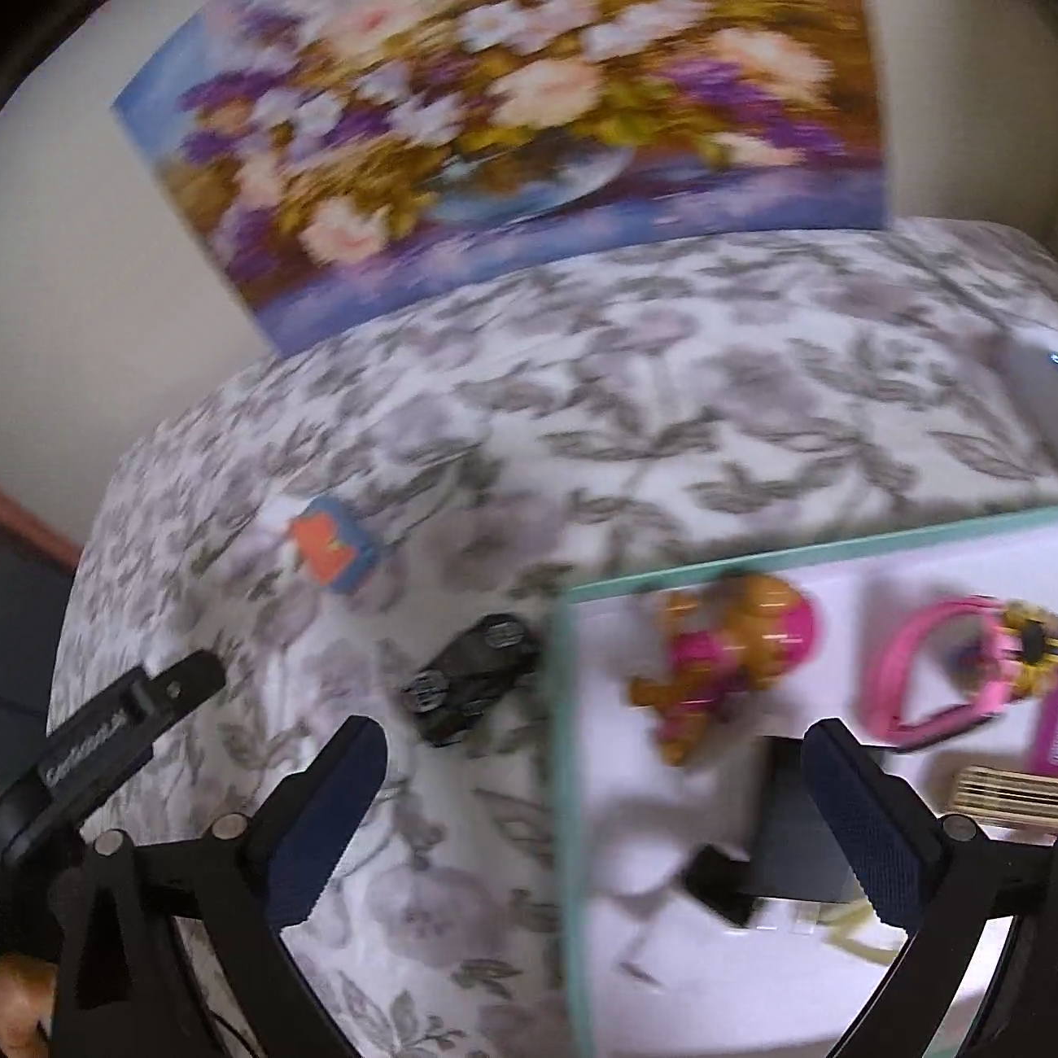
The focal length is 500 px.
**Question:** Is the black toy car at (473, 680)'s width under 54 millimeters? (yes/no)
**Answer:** Yes

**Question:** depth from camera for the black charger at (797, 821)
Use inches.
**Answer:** Around 4.9 inches.

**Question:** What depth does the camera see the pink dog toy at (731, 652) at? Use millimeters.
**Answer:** The camera is 171 millimeters from the pink dog toy at (731, 652).

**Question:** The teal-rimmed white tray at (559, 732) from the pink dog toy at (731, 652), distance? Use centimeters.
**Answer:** Approximately 7.1 centimeters.

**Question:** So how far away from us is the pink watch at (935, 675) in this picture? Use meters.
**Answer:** Close to 0.173 meters.

